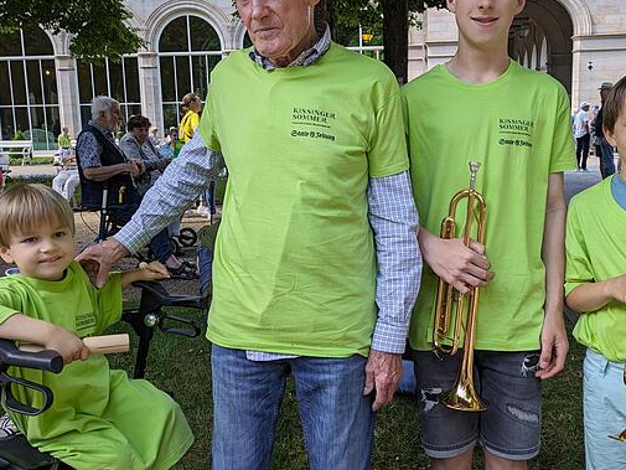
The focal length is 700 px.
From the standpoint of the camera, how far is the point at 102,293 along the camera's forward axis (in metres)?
2.73

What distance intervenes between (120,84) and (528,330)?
31.3 metres

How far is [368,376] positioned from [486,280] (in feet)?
1.53

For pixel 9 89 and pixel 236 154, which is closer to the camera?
pixel 236 154

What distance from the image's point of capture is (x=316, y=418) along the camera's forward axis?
2141 millimetres

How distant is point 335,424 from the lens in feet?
6.88

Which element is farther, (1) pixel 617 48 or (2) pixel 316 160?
(1) pixel 617 48

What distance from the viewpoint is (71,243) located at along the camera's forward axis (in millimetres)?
2593

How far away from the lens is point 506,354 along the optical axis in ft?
7.52

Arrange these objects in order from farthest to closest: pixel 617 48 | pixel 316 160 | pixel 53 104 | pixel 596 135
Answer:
pixel 53 104 → pixel 617 48 → pixel 596 135 → pixel 316 160

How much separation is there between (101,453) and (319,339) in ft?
2.89

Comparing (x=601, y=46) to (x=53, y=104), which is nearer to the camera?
(x=601, y=46)

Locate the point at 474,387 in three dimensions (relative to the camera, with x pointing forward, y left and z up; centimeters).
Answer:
(225, -52, -50)

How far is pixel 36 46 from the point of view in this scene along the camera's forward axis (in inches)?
1247

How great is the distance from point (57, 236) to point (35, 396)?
0.55 metres

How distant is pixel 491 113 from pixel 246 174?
0.81 m

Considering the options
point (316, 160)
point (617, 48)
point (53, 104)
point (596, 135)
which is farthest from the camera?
point (53, 104)

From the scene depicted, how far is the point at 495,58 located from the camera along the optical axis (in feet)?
7.45

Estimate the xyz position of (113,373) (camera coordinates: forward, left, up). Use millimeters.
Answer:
(2683, 739, -516)

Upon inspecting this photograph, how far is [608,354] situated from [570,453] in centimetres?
166

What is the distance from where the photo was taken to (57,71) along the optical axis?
31.3m

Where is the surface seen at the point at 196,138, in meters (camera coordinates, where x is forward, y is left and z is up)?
(2.43, 0.40, 0.33)

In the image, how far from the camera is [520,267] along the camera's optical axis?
2244mm
